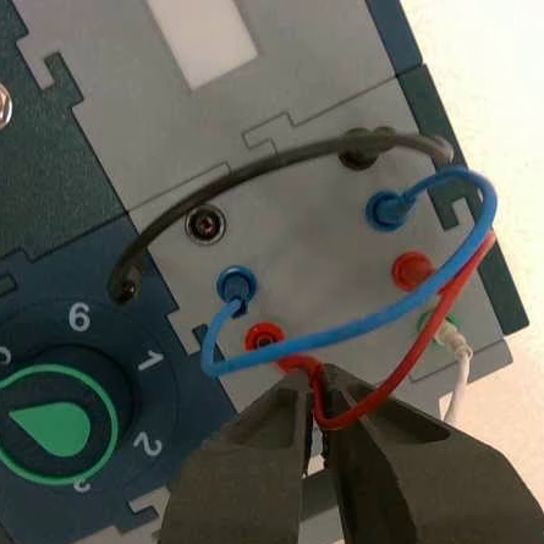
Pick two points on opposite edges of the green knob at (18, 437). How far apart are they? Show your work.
True size ~ 3.5 cm
Endpoints: (12, 373), (22, 477)
Size in the image = sqrt((22 - 12)**2 + (477 - 373)**2) = 104 px
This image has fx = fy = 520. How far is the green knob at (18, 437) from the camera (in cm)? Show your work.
Distance from the camera = focal length * true size / size in the image = 520 * 3.5 / 104 = 17.5 cm
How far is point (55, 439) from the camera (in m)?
0.166
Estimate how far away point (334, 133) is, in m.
0.172
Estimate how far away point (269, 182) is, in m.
0.174
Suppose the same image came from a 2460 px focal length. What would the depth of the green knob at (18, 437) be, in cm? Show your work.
Distance from the camera = focal length * true size / size in the image = 2460 * 3.5 / 104 = 82.8 cm
